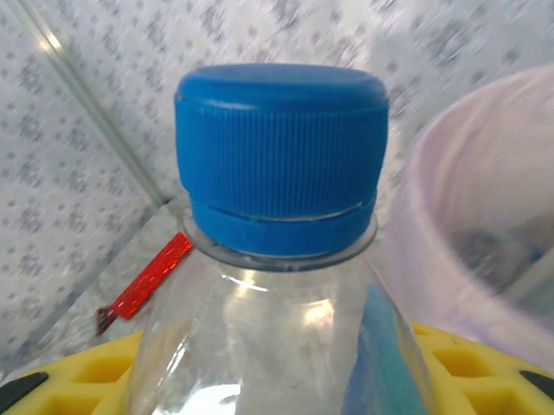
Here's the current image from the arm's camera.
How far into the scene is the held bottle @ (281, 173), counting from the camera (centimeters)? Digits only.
5.1
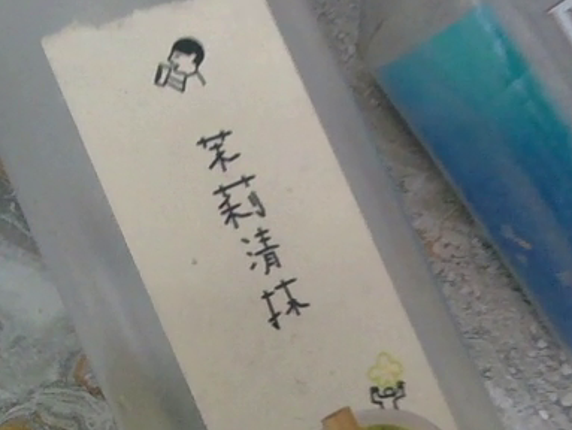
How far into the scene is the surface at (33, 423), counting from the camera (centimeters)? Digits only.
13.0
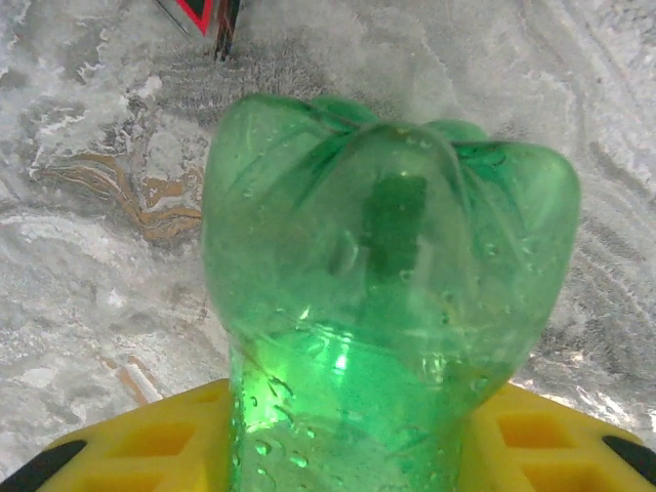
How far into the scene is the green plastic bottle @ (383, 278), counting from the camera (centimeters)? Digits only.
6.1
